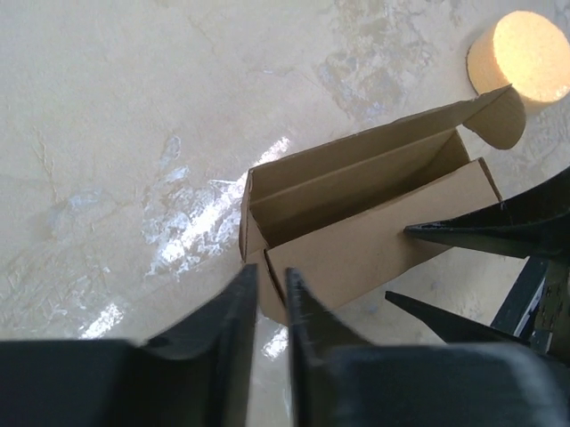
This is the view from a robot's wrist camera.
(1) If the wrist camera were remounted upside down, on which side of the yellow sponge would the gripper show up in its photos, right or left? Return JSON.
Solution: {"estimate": "right"}
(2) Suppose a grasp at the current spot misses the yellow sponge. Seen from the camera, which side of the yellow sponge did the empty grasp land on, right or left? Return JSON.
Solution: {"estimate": "left"}
